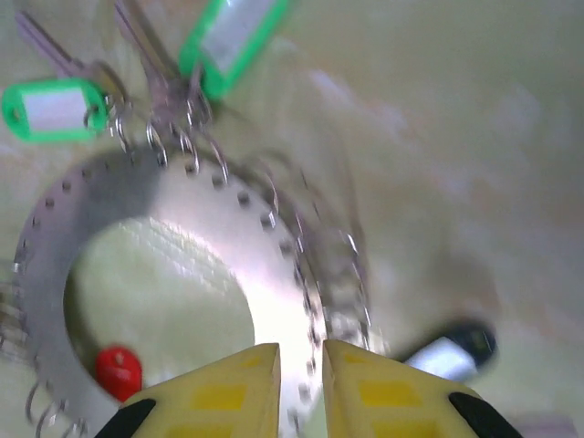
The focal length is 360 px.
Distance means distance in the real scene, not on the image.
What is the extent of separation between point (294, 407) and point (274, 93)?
0.119 metres

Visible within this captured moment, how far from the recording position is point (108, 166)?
0.140 m

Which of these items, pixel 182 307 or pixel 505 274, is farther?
pixel 182 307

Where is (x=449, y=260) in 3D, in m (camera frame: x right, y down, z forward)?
(0.053, 0.014, 0.122)

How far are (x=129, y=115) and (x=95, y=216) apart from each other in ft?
0.145

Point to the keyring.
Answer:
(229, 210)

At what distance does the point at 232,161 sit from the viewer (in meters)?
0.130

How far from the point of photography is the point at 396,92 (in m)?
0.114

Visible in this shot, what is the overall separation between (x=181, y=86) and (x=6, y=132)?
0.271 ft

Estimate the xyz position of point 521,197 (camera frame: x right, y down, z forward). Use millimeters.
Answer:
(73, -7, 113)

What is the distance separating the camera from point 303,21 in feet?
0.376

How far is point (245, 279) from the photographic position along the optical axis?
0.446 ft

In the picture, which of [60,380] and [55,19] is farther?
[60,380]

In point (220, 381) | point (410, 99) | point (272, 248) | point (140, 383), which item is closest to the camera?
point (220, 381)

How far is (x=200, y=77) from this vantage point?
0.404 ft

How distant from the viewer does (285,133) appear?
124mm

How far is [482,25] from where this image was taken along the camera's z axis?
0.105 meters

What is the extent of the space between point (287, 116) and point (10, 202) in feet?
0.425
